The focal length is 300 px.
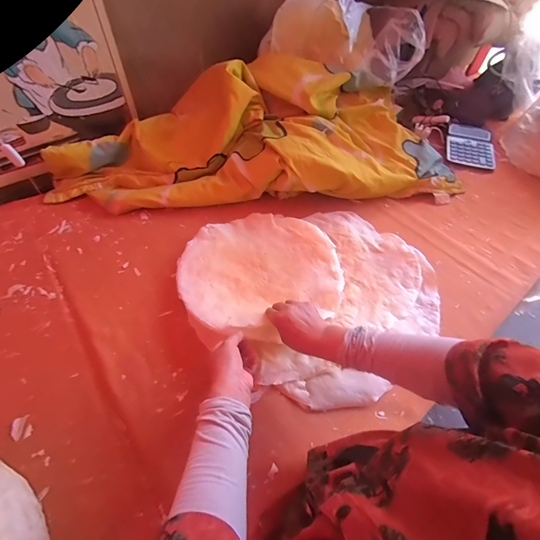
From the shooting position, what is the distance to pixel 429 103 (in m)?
1.14

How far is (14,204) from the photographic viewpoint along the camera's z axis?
80.8 centimetres

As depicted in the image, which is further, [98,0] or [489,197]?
[489,197]

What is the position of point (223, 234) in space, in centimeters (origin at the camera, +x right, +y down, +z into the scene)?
(-11.3, -8.6, 73.2)

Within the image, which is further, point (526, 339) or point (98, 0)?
point (526, 339)

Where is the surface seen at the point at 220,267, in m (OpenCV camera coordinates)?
(-0.111, -0.007, 0.670)

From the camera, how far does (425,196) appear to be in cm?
87.4

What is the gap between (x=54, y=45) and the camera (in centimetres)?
70.3

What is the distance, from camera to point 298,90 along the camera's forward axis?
81.4 centimetres

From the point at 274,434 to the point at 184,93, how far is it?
1011 mm

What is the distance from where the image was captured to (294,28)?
0.87m

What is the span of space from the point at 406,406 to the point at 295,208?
1.816 ft

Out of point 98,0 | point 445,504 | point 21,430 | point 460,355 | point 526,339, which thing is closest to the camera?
point 445,504

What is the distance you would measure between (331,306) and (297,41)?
31.92 inches

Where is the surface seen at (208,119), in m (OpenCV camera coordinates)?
(-0.168, -0.412, 0.823)

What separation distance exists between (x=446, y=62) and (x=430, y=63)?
0.06 metres

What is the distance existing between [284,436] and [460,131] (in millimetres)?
1129

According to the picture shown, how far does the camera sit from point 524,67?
3.412 feet

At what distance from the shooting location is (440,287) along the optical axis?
67.8 cm

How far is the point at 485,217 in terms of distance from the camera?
2.762 feet

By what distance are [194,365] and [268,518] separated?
0.26 meters

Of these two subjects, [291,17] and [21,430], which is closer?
[21,430]

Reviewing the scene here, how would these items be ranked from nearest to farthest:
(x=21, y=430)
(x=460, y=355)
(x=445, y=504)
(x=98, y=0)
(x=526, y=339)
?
(x=445, y=504) → (x=460, y=355) → (x=21, y=430) → (x=98, y=0) → (x=526, y=339)
